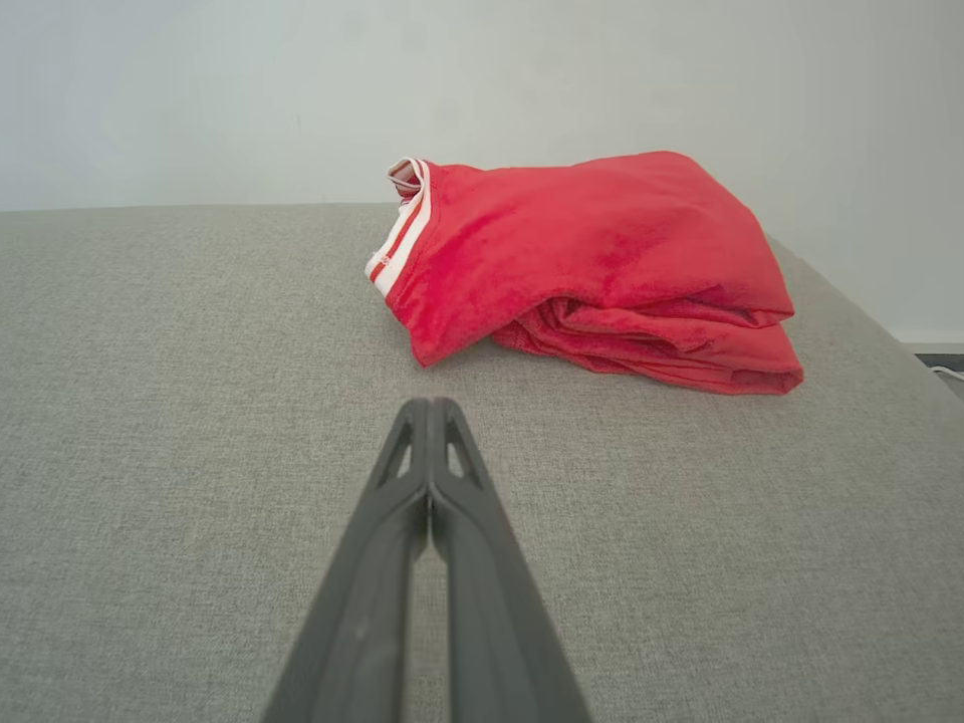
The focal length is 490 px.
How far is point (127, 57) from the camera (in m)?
0.509
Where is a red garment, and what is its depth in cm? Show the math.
Position in the image: (594, 262)
Edge pixels: (384, 244), (782, 280)
Span in pixels = sqrt((782 - 384)**2 + (280 - 244)**2) = 400 px
Actual span ~ 20.3 cm
Depth = focal length * actual span / span in pixels = 490 * 20.3 / 400 = 24.9 cm
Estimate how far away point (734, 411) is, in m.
0.246
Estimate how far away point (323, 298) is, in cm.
29.6
